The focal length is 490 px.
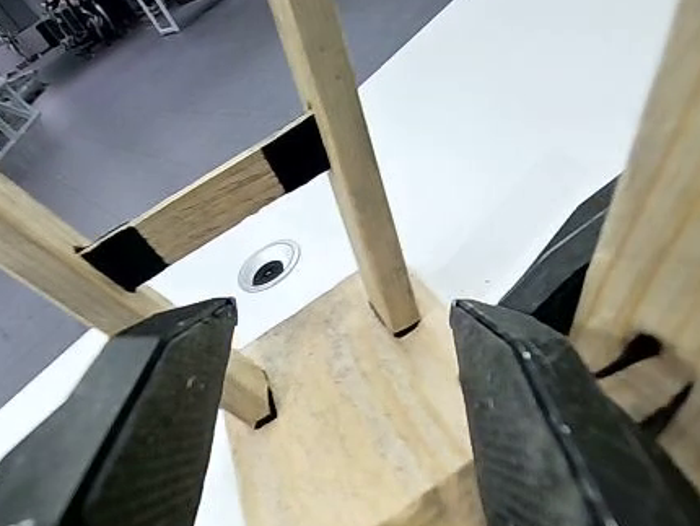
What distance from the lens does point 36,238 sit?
6.22 inches

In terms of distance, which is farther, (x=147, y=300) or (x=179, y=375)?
(x=147, y=300)

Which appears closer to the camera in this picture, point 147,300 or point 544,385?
point 544,385

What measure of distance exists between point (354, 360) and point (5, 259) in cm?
13.7

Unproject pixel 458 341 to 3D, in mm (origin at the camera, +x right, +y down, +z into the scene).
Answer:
(21, 15, 92)

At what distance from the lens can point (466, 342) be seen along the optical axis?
86 mm

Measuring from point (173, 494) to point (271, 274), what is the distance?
323mm

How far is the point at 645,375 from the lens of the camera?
8.0cm

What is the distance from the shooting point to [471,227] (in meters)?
0.33

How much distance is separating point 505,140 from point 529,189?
6.6cm

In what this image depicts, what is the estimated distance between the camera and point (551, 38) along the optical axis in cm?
45.8

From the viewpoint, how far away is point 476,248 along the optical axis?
31.2cm

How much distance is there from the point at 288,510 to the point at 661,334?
0.15m

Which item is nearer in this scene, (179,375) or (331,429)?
(179,375)

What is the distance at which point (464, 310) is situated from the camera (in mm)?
88

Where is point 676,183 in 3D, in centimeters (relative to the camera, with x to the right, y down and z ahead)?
(4.2, -1.0, 6.4)

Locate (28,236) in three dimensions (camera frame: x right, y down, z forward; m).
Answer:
(-0.100, -0.008, 0.157)

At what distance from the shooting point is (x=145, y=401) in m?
0.06

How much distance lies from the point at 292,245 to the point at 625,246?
1.134ft

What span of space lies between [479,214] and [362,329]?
0.14m

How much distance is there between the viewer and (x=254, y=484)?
200 millimetres
